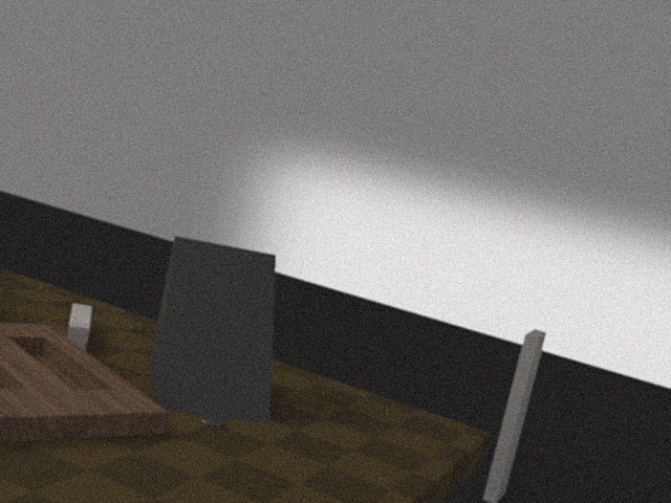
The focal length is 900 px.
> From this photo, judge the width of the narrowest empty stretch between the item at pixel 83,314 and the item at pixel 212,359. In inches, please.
2.3
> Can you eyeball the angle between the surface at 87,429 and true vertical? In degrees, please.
0
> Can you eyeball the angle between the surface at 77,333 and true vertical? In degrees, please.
0
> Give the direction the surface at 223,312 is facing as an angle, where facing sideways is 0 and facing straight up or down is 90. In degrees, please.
42
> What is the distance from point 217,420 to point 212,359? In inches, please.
2.4
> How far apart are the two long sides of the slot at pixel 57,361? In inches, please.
1.3
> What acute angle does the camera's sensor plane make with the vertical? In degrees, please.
7
